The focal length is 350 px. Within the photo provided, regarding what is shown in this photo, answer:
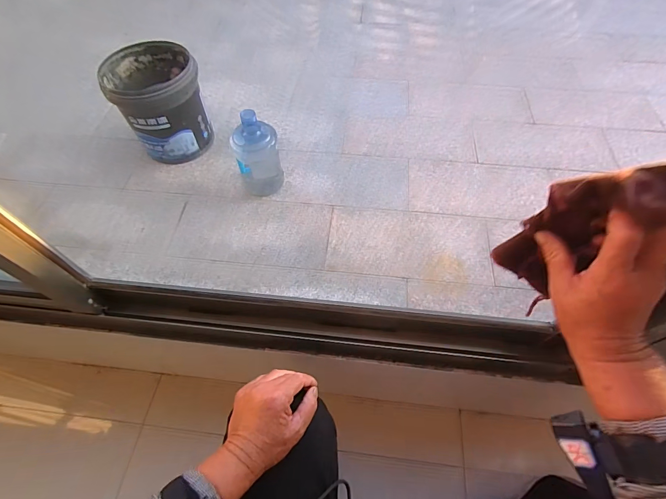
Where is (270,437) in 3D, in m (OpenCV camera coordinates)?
(-0.072, 0.218, 0.402)

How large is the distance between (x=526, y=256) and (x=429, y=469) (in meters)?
0.69

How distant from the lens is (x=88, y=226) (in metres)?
1.33

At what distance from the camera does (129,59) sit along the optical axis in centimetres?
136.8

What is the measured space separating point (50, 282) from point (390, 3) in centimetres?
238.7

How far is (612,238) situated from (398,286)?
94.5cm

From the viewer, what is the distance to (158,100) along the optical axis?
1.27m

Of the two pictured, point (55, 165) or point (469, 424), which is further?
point (55, 165)

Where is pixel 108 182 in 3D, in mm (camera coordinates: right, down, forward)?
(-954, -287, 1474)

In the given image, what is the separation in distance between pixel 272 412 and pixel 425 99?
1.70 metres

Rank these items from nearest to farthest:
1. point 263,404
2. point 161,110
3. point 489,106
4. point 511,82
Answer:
1. point 263,404
2. point 161,110
3. point 489,106
4. point 511,82

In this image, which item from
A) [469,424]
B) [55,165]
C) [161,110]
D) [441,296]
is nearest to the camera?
[469,424]

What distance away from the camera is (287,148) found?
155.0cm

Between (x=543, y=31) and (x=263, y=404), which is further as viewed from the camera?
(x=543, y=31)

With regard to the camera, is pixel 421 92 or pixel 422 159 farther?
pixel 421 92

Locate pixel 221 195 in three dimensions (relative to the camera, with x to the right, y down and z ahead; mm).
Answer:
(-460, -222, 1431)

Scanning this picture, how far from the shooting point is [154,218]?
138.6cm

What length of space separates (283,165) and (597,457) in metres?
1.40

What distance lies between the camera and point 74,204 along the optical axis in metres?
1.38

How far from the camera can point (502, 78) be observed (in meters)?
1.88

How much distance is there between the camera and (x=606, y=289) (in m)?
0.29

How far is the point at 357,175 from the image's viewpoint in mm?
1494

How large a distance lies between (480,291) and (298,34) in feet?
6.02
